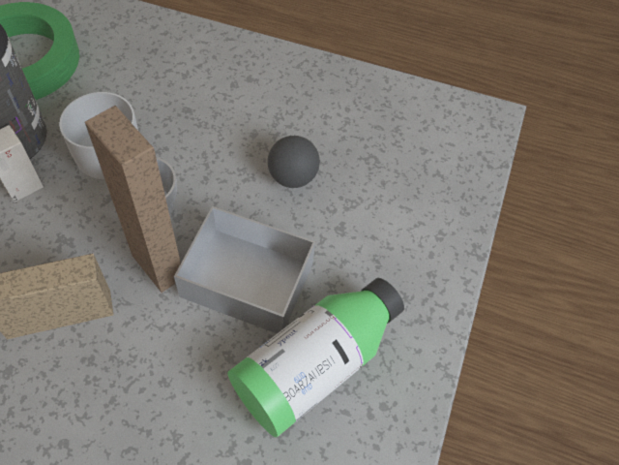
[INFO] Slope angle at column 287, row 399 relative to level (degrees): 40
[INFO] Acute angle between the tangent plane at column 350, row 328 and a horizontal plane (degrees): 18
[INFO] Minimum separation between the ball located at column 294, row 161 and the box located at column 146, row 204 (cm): 10.5
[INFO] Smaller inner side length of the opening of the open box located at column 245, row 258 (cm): 6.2
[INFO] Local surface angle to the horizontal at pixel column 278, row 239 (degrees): 90
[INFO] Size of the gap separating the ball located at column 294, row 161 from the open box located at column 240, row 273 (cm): 5.0
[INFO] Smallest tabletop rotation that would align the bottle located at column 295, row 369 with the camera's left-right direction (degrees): 41
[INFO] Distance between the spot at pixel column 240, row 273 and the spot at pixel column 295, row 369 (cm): 11.3
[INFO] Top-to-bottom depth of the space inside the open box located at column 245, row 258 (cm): 3.2
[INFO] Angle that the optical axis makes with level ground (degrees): 58
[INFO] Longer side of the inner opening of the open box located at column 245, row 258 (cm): 8.0
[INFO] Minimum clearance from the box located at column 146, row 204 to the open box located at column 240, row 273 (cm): 0.4
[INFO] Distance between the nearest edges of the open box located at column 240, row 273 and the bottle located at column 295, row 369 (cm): 0.6
